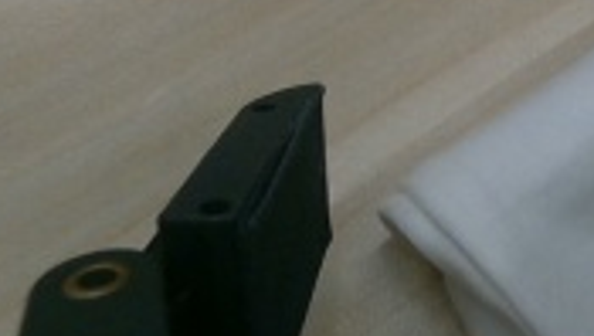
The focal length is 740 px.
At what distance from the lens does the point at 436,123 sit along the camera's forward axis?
0.13m

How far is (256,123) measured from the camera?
0.09 metres

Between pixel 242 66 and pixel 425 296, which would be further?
pixel 242 66

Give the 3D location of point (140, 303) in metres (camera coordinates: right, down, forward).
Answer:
(-0.013, 0.011, 0.069)

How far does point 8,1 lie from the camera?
0.506 feet

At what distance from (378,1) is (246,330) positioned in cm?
8.6

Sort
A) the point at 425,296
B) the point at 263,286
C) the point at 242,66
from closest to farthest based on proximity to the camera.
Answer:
the point at 263,286
the point at 425,296
the point at 242,66

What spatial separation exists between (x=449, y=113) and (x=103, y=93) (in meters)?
0.06

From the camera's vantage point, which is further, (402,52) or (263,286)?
(402,52)

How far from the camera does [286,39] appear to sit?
0.14 metres

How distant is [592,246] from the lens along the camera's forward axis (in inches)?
3.51

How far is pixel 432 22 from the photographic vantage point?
0.14 metres

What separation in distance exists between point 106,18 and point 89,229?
4.2cm

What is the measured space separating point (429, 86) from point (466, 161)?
0.141 feet

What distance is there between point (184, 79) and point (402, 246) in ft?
0.17

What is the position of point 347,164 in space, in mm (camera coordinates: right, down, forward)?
(9, -1, 131)

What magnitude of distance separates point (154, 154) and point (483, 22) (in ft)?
0.21

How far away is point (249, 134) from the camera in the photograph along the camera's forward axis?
0.290ft

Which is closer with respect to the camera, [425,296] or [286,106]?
[286,106]

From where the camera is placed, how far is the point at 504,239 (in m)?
0.09

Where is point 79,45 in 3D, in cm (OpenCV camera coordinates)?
(-4.0, -2.3, 14.8)

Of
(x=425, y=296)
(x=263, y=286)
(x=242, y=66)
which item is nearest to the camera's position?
(x=263, y=286)

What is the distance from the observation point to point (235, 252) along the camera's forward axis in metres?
0.07
